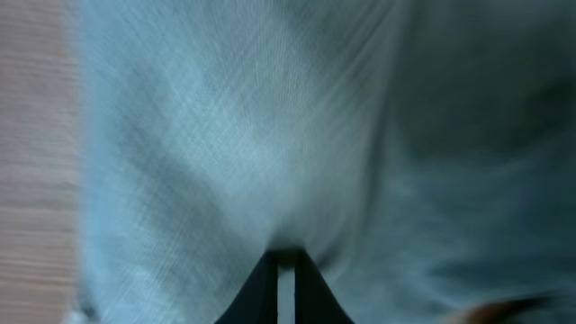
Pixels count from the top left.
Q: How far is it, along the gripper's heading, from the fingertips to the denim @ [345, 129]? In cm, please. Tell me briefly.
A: 2 centimetres or so.
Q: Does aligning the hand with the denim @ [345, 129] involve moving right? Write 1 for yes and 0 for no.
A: 1
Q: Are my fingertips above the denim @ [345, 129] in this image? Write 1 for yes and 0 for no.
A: 0.
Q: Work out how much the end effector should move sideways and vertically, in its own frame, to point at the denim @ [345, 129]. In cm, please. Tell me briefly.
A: Move 2 centimetres to the right and 4 centimetres up.
